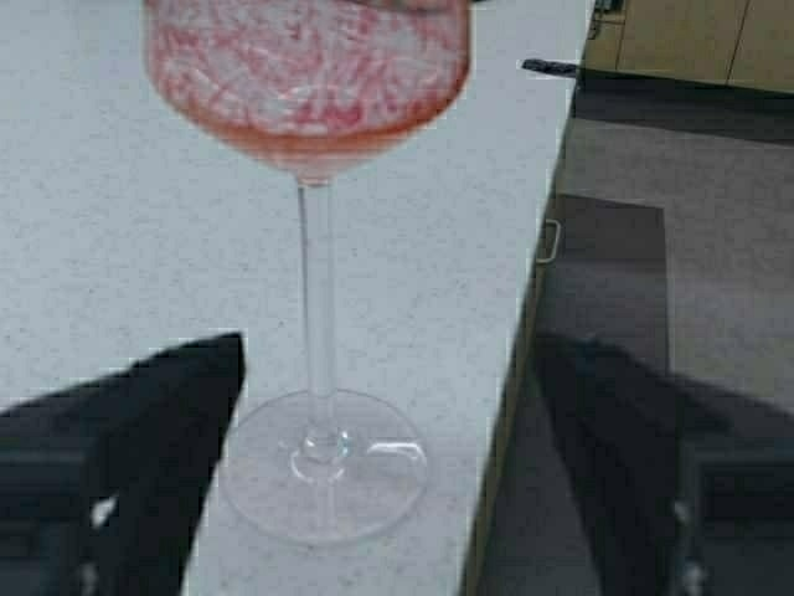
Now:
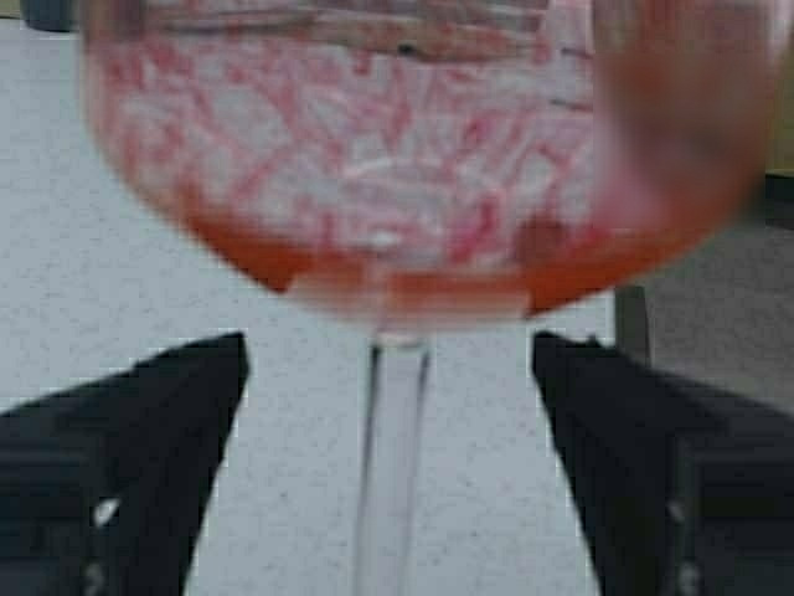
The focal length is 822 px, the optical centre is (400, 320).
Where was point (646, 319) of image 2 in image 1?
[662, 243]
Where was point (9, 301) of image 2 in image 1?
[82, 215]
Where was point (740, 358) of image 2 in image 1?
[752, 278]
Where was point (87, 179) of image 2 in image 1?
[132, 120]
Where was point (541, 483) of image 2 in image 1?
[464, 331]
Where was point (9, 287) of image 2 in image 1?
[80, 205]
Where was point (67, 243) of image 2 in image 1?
[121, 172]
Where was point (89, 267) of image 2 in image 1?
[140, 190]
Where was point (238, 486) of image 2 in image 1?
[252, 334]
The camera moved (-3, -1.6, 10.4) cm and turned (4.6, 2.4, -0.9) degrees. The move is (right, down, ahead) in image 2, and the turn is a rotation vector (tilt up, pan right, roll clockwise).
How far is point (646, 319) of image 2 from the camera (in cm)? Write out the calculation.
Same point in image 1: (662, 243)
Lens distortion: small
Without the rotation = (662, 243) rotated by (-4.6, -2.4, 0.9) degrees = (624, 314)
Shift in x = 624 - 646 = -22 px
Pixels from centre = 624 - 400 = 224 px
Depth = (focal length * move right - pixels from centre * move ahead) / shift = (822 * (-3) - 224 * 10.4) / (-22) = (-2466 - 2329.6) / (-22) = -4795.6 / (-22) = 218.0 cm
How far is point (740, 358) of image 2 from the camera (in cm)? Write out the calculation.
Same point in image 1: (752, 278)
Lens distortion: small
Without the rotation = (752, 278) rotated by (-4.6, -2.4, 0.9) degrees = (712, 349)
Shift in x = 712 - 740 = -28 px
Pixels from centre = 712 - 400 = 312 px
Depth = (focal length * move right - pixels from centre * move ahead) / shift = (822 * (-3) - 312 * 10.4) / (-28) = (-2466 - 3244.8) / (-28) = -5710.8 / (-28) = 204.0 cm
